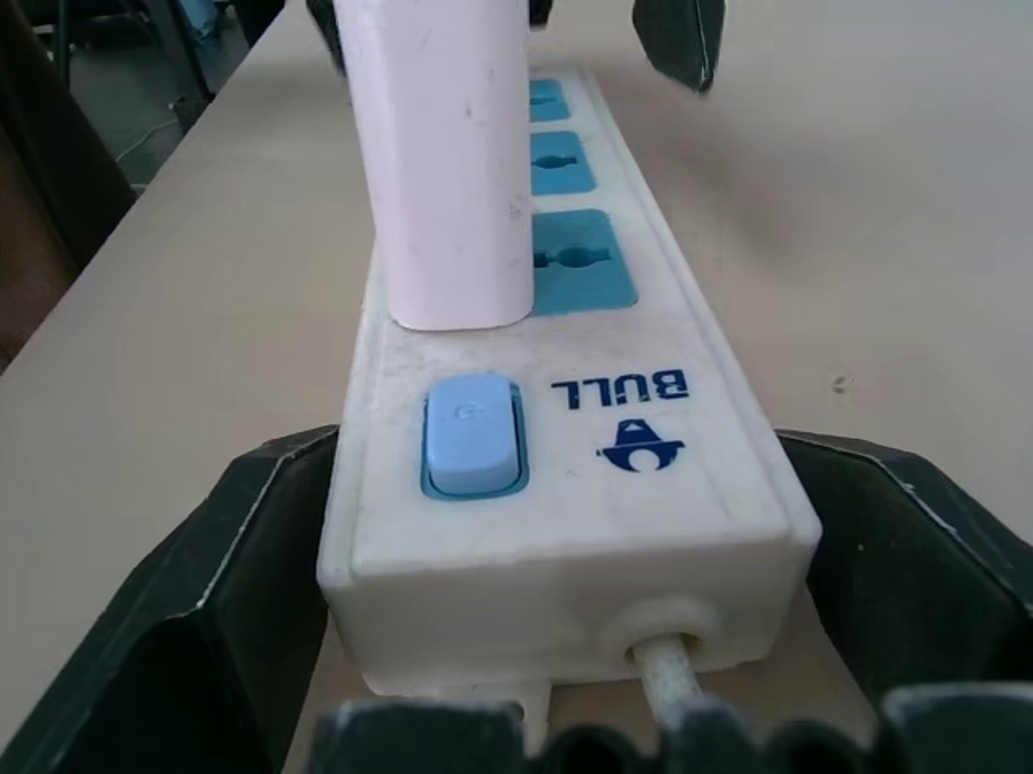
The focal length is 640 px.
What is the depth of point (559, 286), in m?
0.101
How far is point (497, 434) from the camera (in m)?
0.076
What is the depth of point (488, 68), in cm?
7.3
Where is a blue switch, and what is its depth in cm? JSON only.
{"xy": [473, 432], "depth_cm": 7.7}
